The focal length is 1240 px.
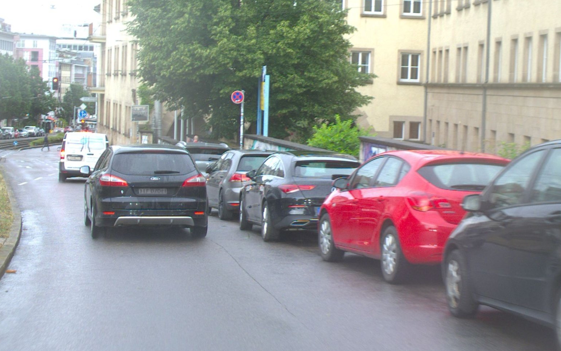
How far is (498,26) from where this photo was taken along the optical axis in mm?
56762

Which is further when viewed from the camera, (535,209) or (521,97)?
(521,97)

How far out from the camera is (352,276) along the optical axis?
14.6 metres

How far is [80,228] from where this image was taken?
70.8ft

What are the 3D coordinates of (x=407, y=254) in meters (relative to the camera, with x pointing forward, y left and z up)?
(13.19, -1.35, -0.83)

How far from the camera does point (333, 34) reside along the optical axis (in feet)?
153

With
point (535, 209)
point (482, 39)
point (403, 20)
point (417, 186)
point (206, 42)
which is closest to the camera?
point (535, 209)

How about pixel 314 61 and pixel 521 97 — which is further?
pixel 521 97

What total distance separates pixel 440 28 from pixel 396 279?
60.3 metres

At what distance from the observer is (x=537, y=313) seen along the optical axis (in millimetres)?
9414

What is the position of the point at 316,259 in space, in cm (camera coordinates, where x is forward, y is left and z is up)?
(1659, -47, -111)

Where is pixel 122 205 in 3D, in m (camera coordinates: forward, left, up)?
(18.25, 2.32, -0.44)

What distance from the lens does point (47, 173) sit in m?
44.8

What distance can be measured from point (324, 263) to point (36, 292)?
14.6 ft

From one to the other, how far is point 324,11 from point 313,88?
3063 millimetres

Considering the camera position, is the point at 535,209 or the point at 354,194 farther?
the point at 354,194

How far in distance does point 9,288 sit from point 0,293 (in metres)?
0.73

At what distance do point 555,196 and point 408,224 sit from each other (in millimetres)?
4003

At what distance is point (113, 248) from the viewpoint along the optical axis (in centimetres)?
1781

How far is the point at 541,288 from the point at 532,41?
42.7 m

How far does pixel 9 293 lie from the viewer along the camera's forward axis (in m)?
12.5

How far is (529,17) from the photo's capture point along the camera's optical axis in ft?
166

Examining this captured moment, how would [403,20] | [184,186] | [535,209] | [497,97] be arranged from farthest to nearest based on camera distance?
[403,20], [497,97], [184,186], [535,209]
